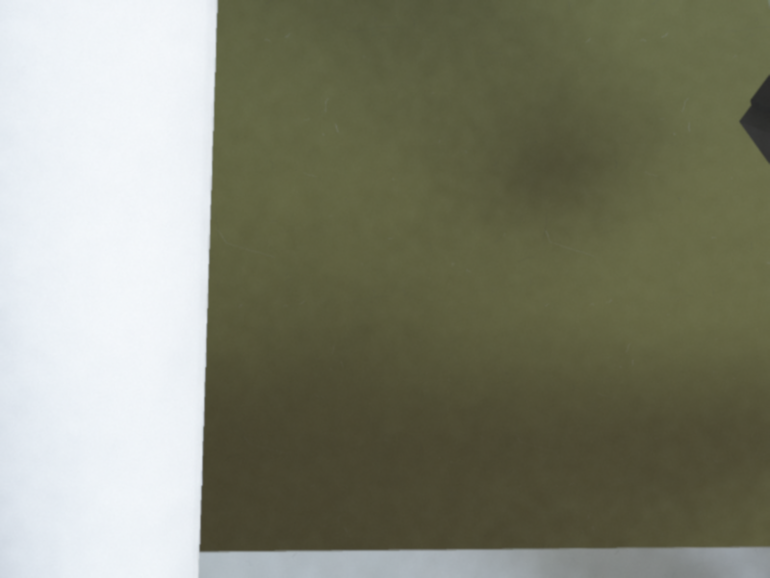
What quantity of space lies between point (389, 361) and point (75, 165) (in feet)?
2.41

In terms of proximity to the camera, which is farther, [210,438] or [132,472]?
[210,438]

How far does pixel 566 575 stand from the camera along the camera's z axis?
2.120 feet

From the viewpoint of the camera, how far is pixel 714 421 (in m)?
1.01

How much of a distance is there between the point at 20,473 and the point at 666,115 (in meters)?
0.60

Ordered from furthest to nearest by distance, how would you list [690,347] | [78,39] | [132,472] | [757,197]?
[690,347] → [757,197] → [132,472] → [78,39]

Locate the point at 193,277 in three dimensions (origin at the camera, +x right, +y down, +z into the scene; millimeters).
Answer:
(-45, -3, 273)

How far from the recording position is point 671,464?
1056 mm

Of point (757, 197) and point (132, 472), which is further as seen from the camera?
point (757, 197)

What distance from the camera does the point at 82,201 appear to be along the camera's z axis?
0.23 meters

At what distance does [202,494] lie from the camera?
3.531 feet

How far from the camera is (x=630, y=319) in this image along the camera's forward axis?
3.021ft

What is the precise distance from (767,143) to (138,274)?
35.4 cm

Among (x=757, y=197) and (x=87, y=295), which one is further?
(x=757, y=197)

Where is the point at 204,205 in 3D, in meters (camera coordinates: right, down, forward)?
(-0.042, -0.019, 0.271)

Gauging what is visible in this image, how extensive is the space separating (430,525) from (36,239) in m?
0.92

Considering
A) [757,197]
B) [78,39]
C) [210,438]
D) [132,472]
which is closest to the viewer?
[78,39]

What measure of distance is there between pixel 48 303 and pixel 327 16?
0.51 m

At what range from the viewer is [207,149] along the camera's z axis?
0.26 meters

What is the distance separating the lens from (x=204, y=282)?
291mm

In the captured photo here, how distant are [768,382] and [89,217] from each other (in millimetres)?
842

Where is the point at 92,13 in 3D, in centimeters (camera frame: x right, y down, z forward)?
(-5.2, -4.9, 20.6)

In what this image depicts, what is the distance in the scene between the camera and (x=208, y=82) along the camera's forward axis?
0.25 meters
